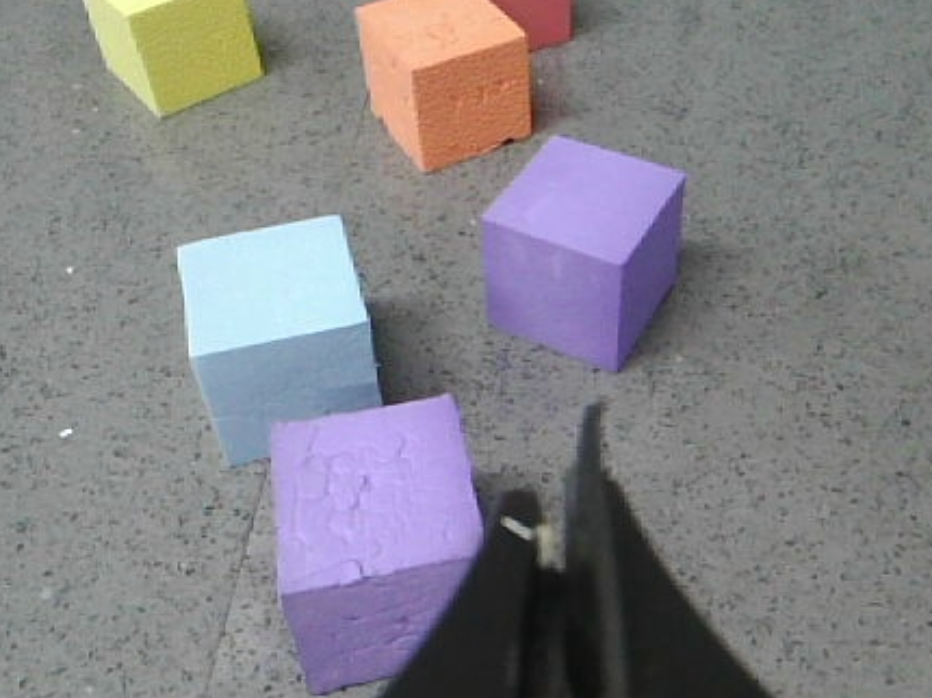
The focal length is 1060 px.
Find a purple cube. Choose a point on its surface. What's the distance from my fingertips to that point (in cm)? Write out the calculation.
Where the fingertips would meet: pixel (568, 569), depth ≈ 11.7 cm
Purple cube: pixel (584, 230), depth ≈ 39.5 cm
Ahead = object depth - fingertip depth = 39.5 - 11.7 = 27.8 cm
Right of the fingertips ≈ 1.3 cm
Down from the fingertips ≈ -4.9 cm
Straight-line distance = sqrt(ahead^2 + right^2 + down^2) = sqrt(27.8^2 + 1.3^2 + (-4.9)^2) = 28.3 cm
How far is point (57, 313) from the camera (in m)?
0.45
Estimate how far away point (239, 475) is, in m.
0.39
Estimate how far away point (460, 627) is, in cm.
8.5
